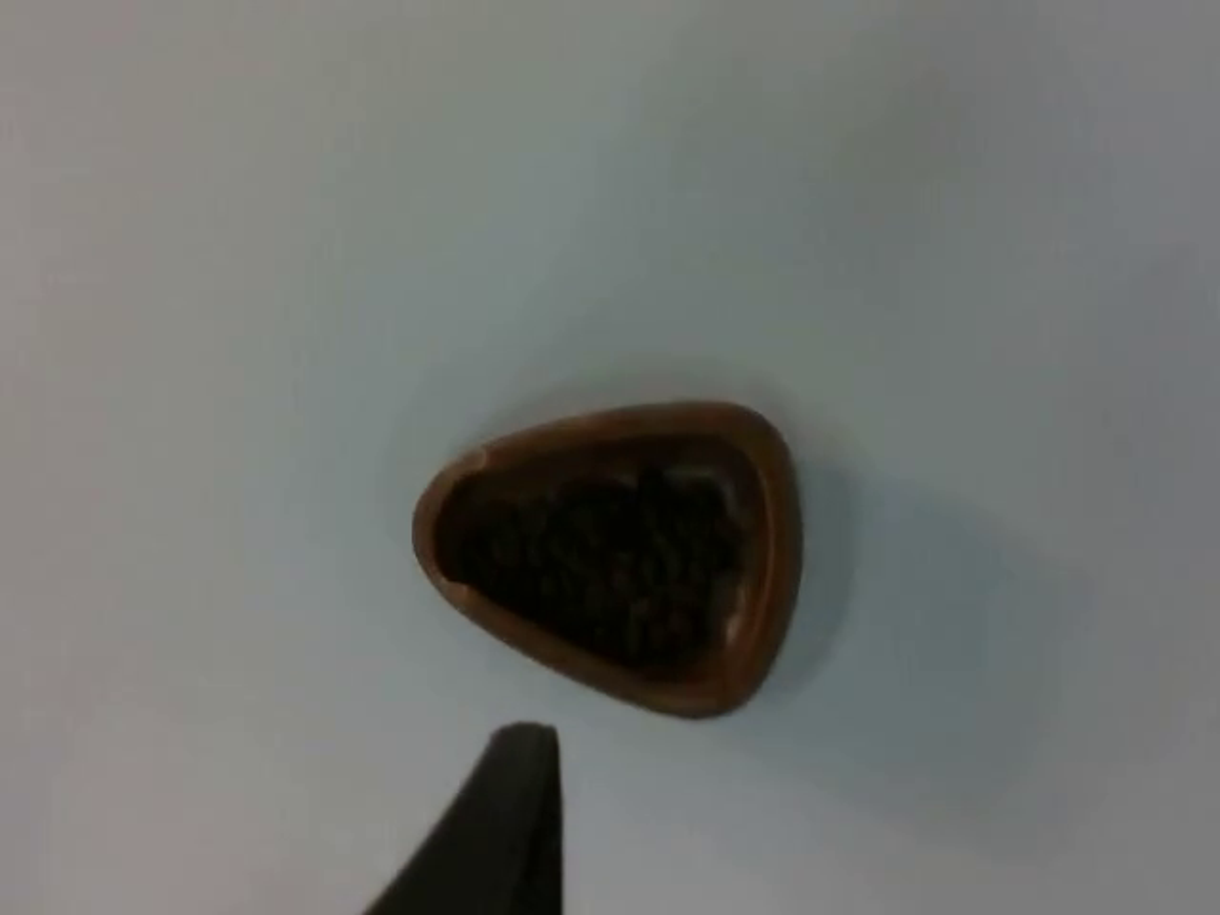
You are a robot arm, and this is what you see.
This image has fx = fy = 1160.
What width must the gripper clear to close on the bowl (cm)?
9.0
